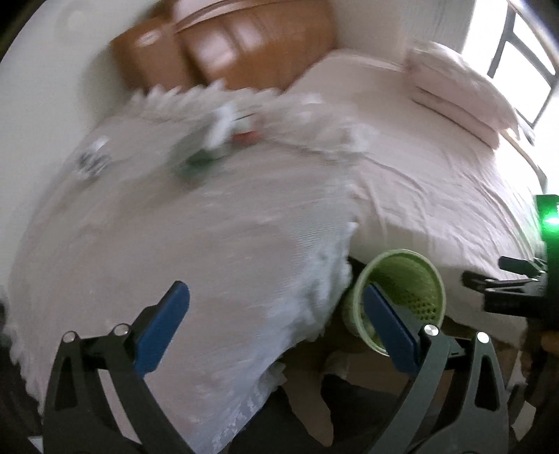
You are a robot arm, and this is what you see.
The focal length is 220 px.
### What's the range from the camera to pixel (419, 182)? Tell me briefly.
Looks like 592 millimeters.

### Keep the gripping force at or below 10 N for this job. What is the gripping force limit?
10 N.

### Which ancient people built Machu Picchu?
The Inca built Machu Picchu in the 15th century.

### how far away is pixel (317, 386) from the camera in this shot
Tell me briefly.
Pixel (317, 386) sits about 768 millimeters away.

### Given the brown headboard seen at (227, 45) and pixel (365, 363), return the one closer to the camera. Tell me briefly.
The brown headboard seen at (227, 45) sits closer.

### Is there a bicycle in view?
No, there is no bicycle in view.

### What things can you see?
I can see two beds with pale covers, a brown headboard, pillows, a green round bin, some small items on a bed, and black gripper parts.

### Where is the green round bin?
The green round bin is on the floor between the two beds.

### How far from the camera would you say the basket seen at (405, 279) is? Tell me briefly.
The basket seen at (405, 279) sits about 556 millimeters away.

